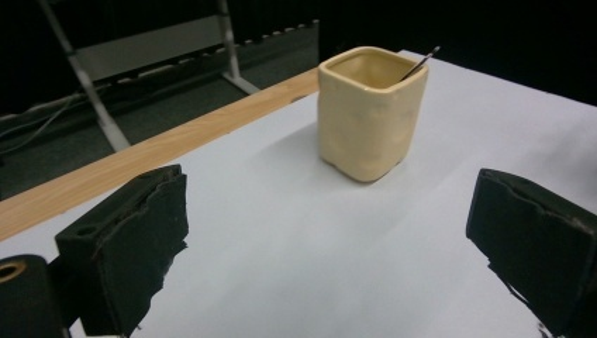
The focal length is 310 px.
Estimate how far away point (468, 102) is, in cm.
44.4
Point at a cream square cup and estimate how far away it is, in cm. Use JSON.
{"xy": [368, 102], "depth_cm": 25.7}
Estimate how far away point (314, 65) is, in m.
2.046
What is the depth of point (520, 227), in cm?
7.3
